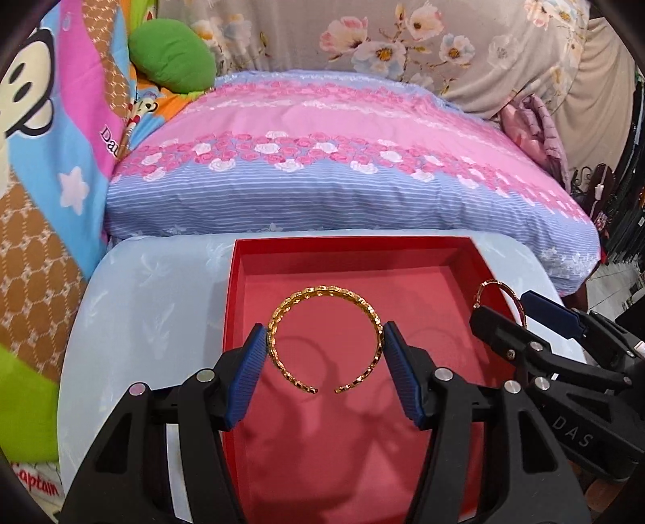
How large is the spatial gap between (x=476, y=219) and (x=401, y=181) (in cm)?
14.7

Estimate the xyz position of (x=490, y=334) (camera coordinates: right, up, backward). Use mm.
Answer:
(88, -38, -104)

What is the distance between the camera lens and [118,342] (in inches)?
6.63

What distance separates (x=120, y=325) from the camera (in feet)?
0.59

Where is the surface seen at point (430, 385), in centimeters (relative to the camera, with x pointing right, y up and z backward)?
(3.5, -4.0, -6.8)

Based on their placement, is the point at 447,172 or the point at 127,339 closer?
the point at 127,339

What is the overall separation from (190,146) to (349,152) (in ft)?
0.84

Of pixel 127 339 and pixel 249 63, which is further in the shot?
pixel 249 63

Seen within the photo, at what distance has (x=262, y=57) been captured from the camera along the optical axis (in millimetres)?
689

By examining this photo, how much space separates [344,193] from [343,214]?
3.0 centimetres

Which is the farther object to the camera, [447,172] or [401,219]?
[447,172]

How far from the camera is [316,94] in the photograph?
58.0cm

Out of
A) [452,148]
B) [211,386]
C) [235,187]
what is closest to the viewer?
[211,386]

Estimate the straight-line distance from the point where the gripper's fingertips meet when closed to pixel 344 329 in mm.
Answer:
84

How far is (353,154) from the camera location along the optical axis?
34.8cm

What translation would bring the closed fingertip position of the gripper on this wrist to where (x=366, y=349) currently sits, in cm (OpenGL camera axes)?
(3.7, -3.9, -6.8)

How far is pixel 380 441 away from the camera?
0.487ft

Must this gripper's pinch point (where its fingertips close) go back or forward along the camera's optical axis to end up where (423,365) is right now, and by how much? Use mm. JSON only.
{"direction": "back", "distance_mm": 53}

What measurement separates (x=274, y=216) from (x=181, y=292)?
0.15 metres

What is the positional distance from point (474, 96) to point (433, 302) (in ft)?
3.55

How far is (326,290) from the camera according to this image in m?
0.13

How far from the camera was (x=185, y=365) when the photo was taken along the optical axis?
171 millimetres

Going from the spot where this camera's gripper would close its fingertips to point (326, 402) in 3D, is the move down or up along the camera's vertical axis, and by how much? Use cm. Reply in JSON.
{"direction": "down", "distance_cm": 7.2}

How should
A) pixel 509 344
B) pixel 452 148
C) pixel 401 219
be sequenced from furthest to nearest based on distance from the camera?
pixel 452 148
pixel 401 219
pixel 509 344

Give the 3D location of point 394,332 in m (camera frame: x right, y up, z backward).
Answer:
(0.031, -0.031, -0.101)

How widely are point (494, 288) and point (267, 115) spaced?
48.3 cm

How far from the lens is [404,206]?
31.8 cm
